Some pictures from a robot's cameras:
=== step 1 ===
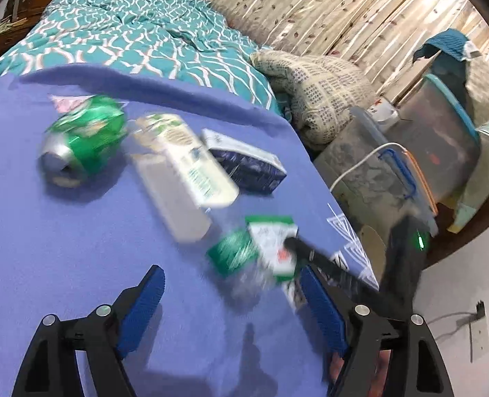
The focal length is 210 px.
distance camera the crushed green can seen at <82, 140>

13.3 cm

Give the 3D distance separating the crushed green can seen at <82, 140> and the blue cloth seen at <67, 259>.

9.8 cm

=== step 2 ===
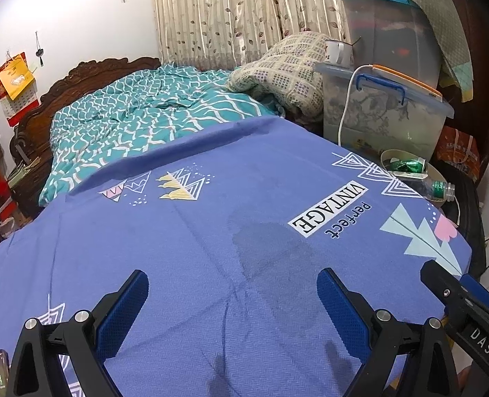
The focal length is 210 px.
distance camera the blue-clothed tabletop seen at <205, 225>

30.0 cm

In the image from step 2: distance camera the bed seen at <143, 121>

86.0 cm

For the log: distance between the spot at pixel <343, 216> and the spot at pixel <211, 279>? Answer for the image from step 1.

35.0 cm

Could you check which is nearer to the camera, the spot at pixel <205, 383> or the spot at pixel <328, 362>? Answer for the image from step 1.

the spot at pixel <205, 383>

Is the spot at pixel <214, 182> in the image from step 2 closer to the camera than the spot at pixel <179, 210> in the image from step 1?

nope

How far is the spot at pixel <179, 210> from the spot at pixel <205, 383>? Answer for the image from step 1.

17.0 cm

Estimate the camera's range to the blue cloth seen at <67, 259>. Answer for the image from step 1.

11.9 cm

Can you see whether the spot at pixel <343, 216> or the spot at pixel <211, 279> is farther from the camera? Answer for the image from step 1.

the spot at pixel <343, 216>

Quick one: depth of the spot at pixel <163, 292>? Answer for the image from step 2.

21.7 cm

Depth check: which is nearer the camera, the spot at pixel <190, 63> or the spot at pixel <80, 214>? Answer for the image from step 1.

the spot at pixel <80, 214>

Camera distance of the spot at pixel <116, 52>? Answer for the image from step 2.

150.2 cm

